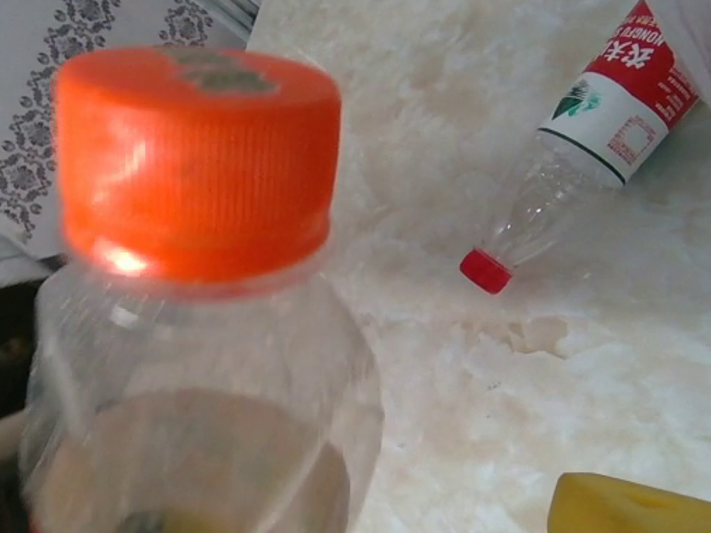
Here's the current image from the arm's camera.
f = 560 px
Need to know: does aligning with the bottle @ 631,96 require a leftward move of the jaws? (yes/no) No.
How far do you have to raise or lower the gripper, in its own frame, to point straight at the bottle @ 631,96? Up: 3.7 cm.
